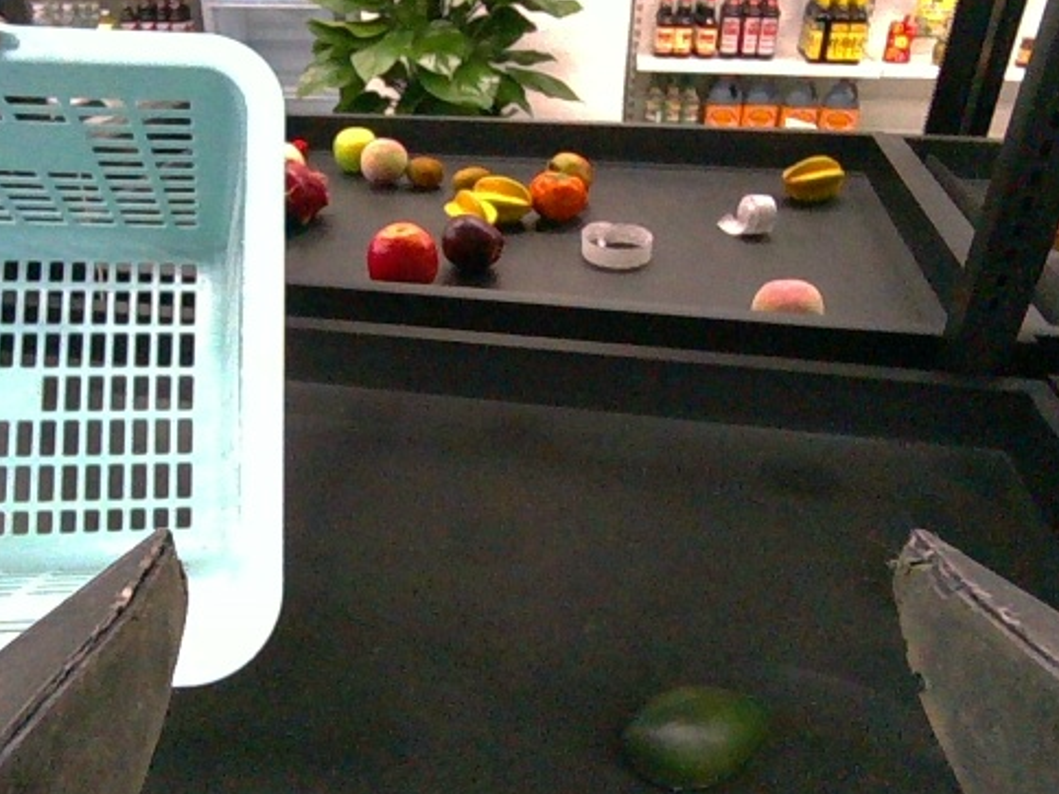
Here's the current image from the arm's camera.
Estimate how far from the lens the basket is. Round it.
About 0.49 m.
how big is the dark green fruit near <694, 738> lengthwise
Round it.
About 0.09 m.
